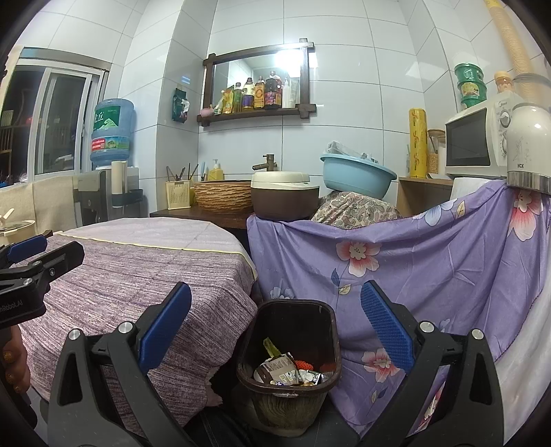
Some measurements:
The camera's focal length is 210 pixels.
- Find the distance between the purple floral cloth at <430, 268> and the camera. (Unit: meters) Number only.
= 0.400
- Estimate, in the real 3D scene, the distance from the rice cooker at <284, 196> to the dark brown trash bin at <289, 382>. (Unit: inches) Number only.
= 23.5
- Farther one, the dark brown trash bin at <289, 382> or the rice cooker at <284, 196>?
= rice cooker
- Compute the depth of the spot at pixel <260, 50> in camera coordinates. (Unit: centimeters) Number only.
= 104.0
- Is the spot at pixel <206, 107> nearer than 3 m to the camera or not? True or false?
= True.
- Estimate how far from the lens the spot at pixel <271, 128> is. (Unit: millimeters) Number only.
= 1193
